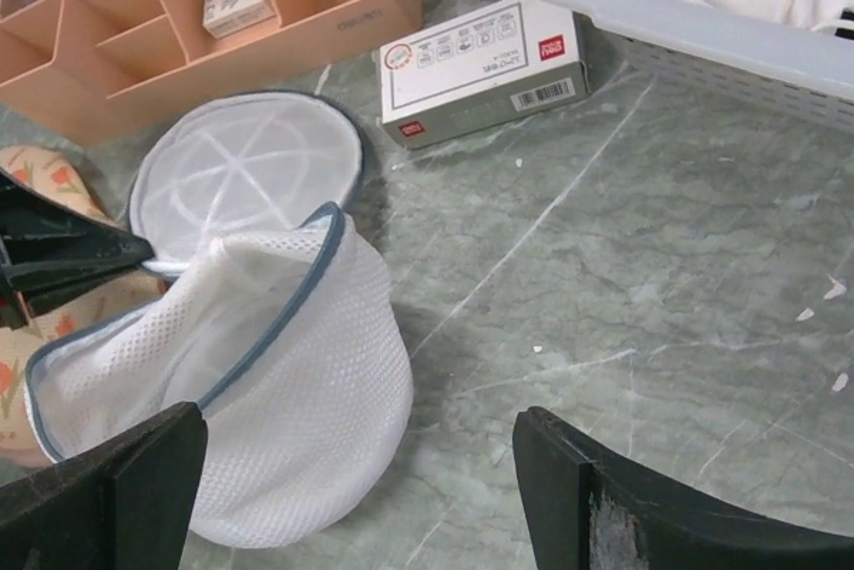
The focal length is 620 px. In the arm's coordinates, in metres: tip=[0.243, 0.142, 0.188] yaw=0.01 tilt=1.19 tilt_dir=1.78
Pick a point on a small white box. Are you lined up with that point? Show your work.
Small white box: pixel (490, 67)
Spot straight below the gripper: (535, 466)
Error right in the image ≈ -0.001 m
Error up in the image ≈ 0.207 m
Image right, in the arm's axes = (cos(yaw), sin(yaw)) = (cos(0.01), sin(0.01)) = (1.000, 0.010)
Image up, in the arm's axes = (-sin(yaw), cos(yaw)) = (-0.010, 1.000)
Move = error right * image right + error up * image up = -0.001 * (1.000, 0.010) + 0.207 * (-0.010, 1.000) = (-0.003, 0.207) m
Goal = tip + move = (0.243, 0.142) + (-0.003, 0.207) = (0.240, 0.349) m
Length of the move = sqrt((-0.003)^2 + 0.207^2) = 0.207 m
Lined up (within 0.02 m)? 0.207 >= 0.02, so no
